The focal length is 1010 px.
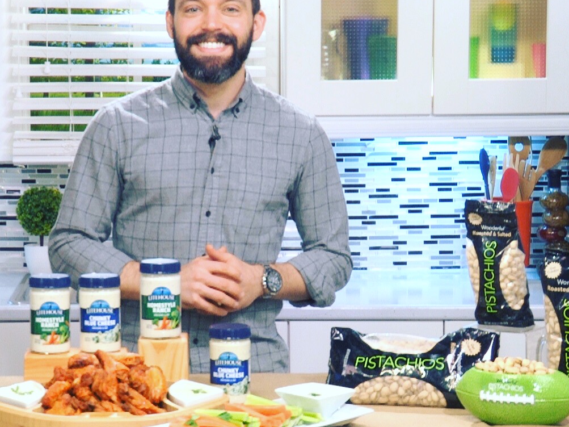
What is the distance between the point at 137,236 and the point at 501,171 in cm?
162

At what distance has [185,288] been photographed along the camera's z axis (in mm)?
1967

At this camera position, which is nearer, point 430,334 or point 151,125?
point 151,125

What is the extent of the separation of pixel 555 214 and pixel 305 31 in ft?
3.16

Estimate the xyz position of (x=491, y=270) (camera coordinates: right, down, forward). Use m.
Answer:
(0.37, 0.10, 1.83)

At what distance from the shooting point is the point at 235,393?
1.63 metres

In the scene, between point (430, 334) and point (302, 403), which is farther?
point (430, 334)

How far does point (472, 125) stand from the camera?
316cm

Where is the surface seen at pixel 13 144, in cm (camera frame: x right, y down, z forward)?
(-85, -22, 309)

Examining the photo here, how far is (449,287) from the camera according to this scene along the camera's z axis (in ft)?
10.6

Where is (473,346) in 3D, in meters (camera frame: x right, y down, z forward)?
(0.32, 0.22, 1.73)

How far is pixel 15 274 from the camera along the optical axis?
3.35 meters

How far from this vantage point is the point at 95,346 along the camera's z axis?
1.63m

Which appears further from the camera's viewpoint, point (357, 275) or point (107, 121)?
point (357, 275)

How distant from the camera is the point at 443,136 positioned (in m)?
3.21

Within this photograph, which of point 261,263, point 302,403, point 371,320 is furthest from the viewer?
point 371,320

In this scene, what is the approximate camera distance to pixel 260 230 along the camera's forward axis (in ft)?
7.30

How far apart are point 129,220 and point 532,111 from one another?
148 cm

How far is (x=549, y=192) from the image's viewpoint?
11.5 ft

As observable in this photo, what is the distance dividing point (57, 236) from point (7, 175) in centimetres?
136

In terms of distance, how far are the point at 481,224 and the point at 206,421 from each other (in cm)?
66

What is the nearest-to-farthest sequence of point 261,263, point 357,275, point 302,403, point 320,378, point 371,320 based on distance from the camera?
point 302,403, point 320,378, point 261,263, point 371,320, point 357,275

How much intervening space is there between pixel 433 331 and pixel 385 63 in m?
0.82
